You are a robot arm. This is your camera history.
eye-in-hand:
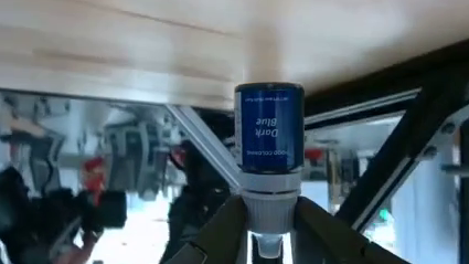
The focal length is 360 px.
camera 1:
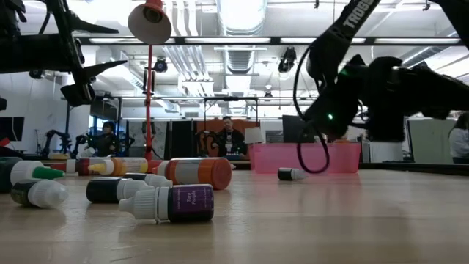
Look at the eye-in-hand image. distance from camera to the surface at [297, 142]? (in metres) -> 0.096
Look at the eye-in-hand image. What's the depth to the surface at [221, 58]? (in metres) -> 0.240
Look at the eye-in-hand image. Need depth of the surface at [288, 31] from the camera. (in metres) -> 0.196
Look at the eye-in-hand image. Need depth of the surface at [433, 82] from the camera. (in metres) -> 0.222
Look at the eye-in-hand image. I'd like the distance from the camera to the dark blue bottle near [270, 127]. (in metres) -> 0.094
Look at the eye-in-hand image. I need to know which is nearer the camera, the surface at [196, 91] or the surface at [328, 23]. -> surface at [328, 23]
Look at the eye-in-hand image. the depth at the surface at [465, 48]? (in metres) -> 0.205
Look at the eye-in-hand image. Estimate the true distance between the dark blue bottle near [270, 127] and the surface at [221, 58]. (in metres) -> 0.154
